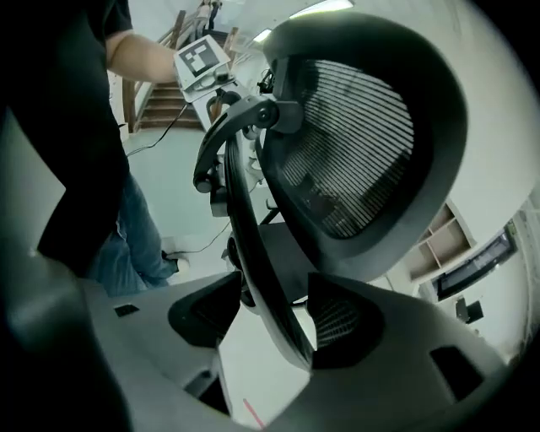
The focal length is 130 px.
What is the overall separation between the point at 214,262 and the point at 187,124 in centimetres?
222.0

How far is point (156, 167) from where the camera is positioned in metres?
1.145

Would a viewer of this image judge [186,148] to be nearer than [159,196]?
No

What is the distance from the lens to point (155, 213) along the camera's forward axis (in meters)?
0.946

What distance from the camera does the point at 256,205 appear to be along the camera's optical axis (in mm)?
1308

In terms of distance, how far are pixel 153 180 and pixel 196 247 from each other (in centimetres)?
90.2

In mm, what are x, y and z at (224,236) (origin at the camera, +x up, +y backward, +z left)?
(-218, -1119, 431)

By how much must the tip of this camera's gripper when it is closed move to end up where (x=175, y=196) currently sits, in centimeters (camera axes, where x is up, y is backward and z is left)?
(21.8, -97.9, 93.3)

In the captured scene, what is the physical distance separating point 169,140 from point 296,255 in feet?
7.169

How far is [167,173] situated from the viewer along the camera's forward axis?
1.169 metres

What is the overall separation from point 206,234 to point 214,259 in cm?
22.7

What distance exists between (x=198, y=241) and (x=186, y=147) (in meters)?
1.337

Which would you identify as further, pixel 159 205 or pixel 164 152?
pixel 164 152

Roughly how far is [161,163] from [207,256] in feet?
4.084

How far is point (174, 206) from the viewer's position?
1.037m

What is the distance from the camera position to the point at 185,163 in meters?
1.313

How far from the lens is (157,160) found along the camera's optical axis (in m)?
1.185

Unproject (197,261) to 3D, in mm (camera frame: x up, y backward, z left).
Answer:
(-410, -959, 621)

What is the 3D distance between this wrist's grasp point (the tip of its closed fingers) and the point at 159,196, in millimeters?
1455

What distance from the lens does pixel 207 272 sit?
37.24 inches

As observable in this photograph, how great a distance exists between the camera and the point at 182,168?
4.153 ft

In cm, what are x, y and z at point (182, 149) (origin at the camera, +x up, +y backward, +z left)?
(84.5, -140.5, 118.3)

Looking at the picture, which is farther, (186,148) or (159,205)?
(186,148)
